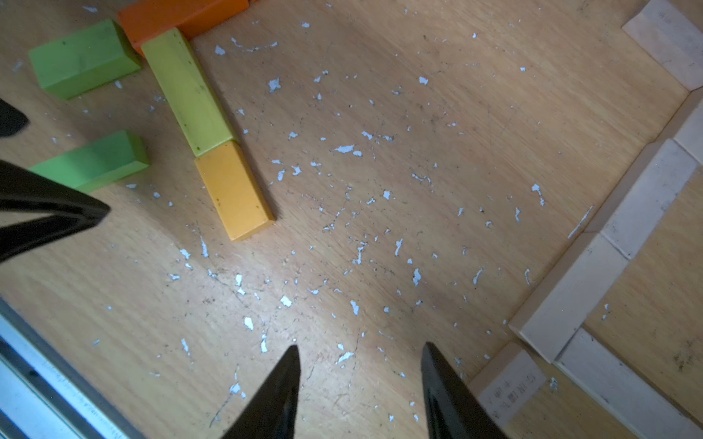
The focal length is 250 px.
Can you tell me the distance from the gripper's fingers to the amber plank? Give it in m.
0.129 m

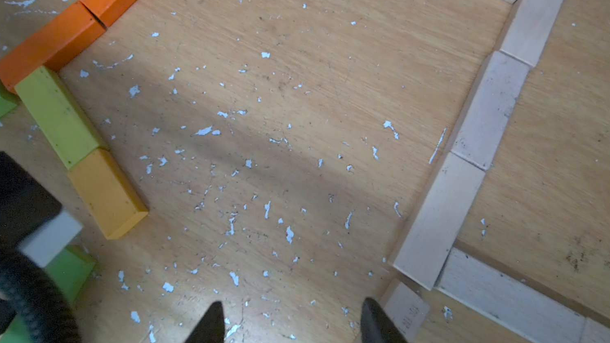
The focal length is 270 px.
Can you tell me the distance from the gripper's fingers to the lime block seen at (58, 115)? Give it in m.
0.237 m

